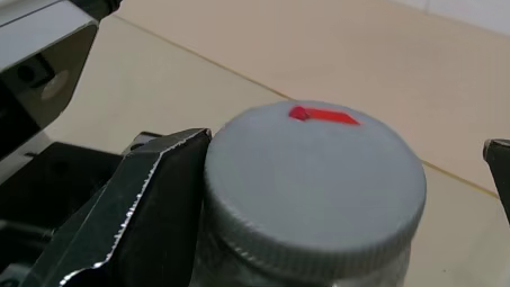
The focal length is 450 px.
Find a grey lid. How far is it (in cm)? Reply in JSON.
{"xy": [314, 175], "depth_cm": 8.5}
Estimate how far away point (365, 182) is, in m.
0.085
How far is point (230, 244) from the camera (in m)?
0.077
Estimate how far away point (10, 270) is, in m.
0.112
